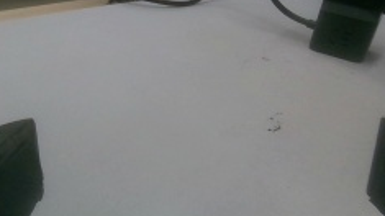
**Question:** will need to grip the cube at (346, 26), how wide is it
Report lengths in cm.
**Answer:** ~5.7 cm

